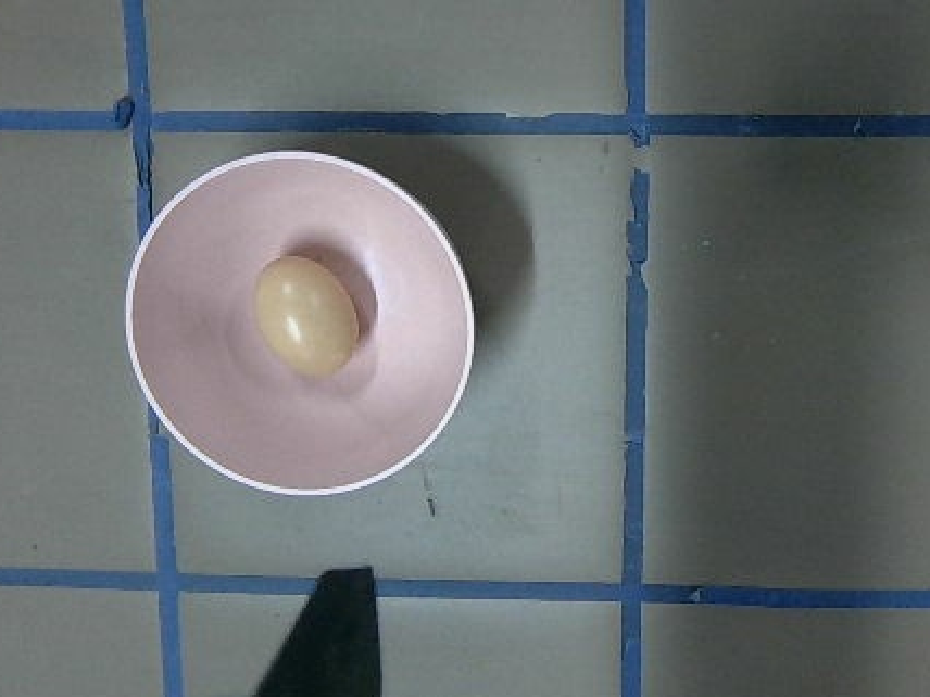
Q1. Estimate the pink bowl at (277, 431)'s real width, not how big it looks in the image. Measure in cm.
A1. Somewhere near 14.6 centimetres.

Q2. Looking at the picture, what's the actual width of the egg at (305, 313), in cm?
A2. My estimate is 5.5 centimetres.

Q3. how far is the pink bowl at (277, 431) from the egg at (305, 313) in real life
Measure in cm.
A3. I'd say 5.6 centimetres.

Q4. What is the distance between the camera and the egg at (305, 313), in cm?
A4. Estimated at 45.6 centimetres.

